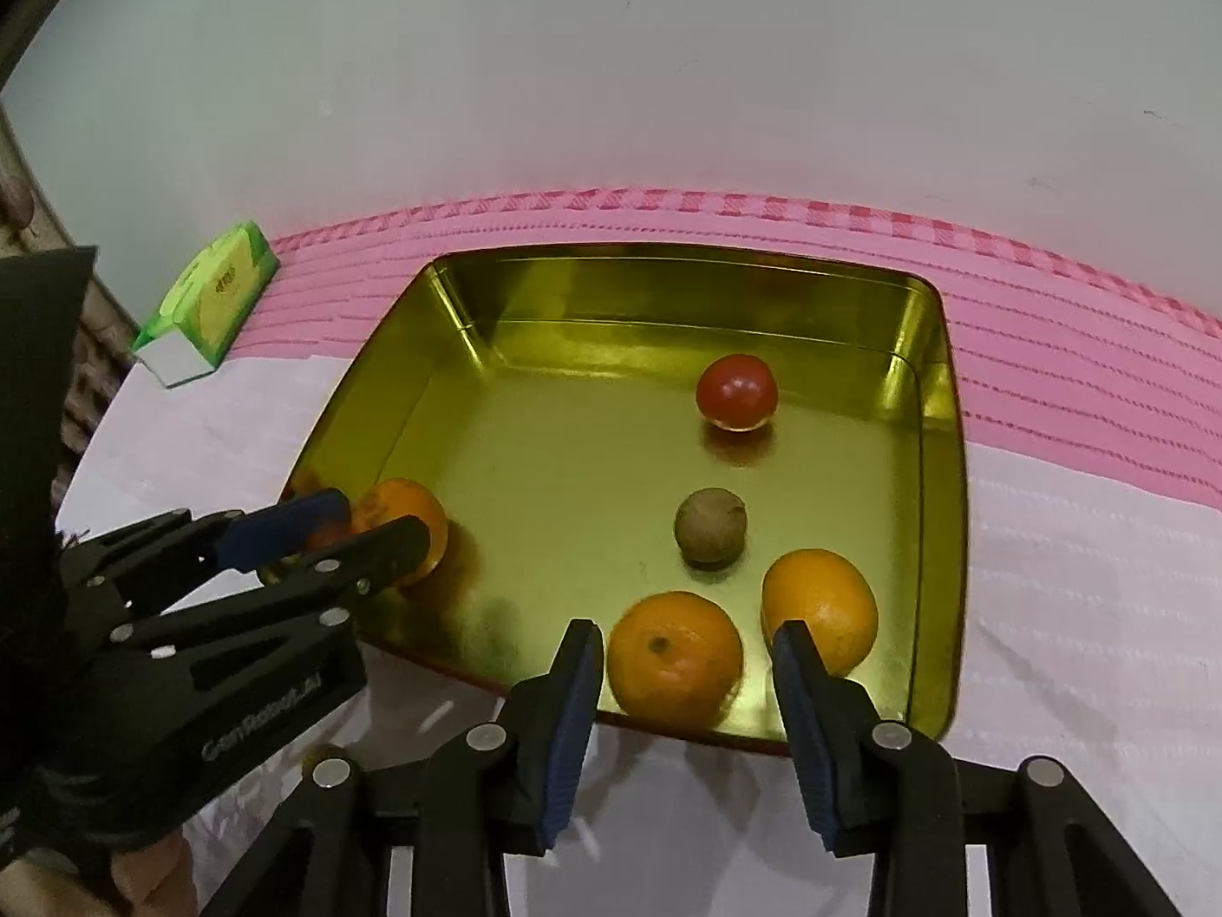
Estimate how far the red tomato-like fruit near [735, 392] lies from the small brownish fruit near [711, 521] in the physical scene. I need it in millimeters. 52mm
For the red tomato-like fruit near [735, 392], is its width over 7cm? No
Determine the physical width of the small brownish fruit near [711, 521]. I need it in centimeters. 2.4cm
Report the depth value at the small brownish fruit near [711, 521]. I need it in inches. 6.8in
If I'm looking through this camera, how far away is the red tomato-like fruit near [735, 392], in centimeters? 19.4cm
